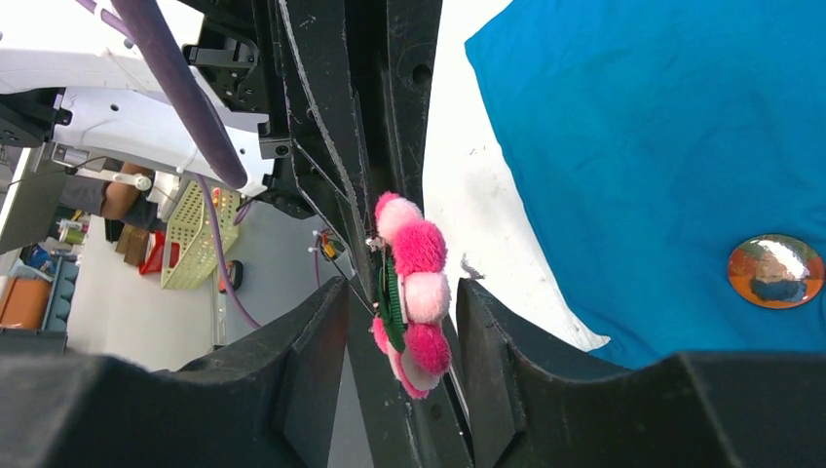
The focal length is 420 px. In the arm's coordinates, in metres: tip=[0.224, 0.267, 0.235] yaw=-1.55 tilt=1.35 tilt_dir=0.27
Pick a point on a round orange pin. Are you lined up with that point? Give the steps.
Round orange pin: at (775, 265)
Going straight down, the gripper lands at: (401, 285)
Gap right in the image ≈ 0.083 m
Gap up in the image ≈ 0.033 m
Image right, in the arm's axes = (cos(yaw), sin(yaw)) = (cos(-1.55), sin(-1.55)) = (0.021, -1.000)
Image up, in the arm's axes = (-sin(yaw), cos(yaw)) = (1.000, 0.021)
Move = gap right · image right + gap up · image up = 0.083 · (0.021, -1.000) + 0.033 · (1.000, 0.021) = (0.035, -0.082) m
Target = tip + move = (0.224, 0.267) + (0.035, -0.082) = (0.259, 0.185) m
Distance to move = √(0.035² + (-0.082)²) = 0.089 m
Lined up (within 0.02 m)? 0.089 ≥ 0.02, so no
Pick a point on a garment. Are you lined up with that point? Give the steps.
Garment: at (655, 97)
Going straight down, the gripper lands at: (401, 285)
Gap right in the image ≈ 0.045 m
Gap up in the image ≈ 0.178 m
Image right, in the arm's axes = (cos(yaw), sin(yaw)) = (cos(-1.55), sin(-1.55)) = (0.021, -1.000)
Image up, in the arm's axes = (-sin(yaw), cos(yaw)) = (1.000, 0.021)
Move = gap right · image right + gap up · image up = 0.045 · (0.021, -1.000) + 0.178 · (1.000, 0.021) = (0.179, -0.041) m
Target = tip + move = (0.224, 0.267) + (0.179, -0.041) = (0.403, 0.226) m
Distance to move = √(0.179² + (-0.041)²) = 0.184 m
Lined up (within 0.02 m)? 0.184 ≥ 0.02, so no
